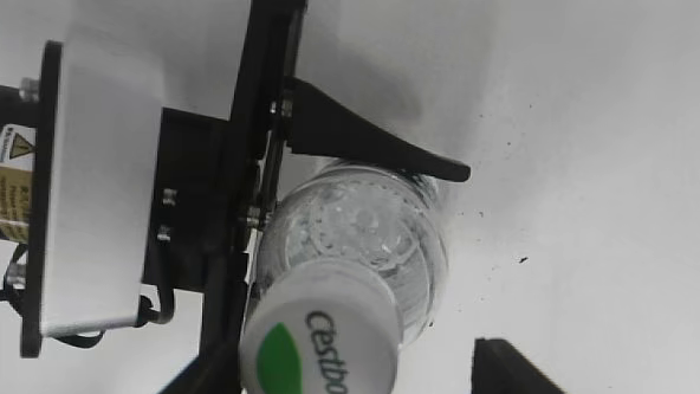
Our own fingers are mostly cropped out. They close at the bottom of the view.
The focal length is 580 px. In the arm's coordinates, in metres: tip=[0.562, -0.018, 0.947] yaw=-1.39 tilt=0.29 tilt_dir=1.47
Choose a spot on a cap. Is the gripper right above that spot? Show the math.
Cap: at (321, 361)
Where the gripper would land: (357, 383)
Offset right in the image: about -0.005 m
Offset up in the image: about 0.008 m
Image right, in the arm's axes = (cos(yaw), sin(yaw)) = (cos(-1.39), sin(-1.39)) = (0.180, -0.984)
Image up, in the arm's axes = (-sin(yaw), cos(yaw)) = (0.984, 0.180)
Move = offset right * image right + offset up * image up = -0.005 * (0.180, -0.984) + 0.008 * (0.984, 0.180) = (0.007, 0.006) m
Target = tip + move = (0.562, -0.018) + (0.007, 0.006) = (0.569, -0.012) m
Distance to move = sqrt(0.007^2 + 0.006^2) = 0.009 m
Lined up (within 0.02 m)? 0.009 < 0.02, so yes
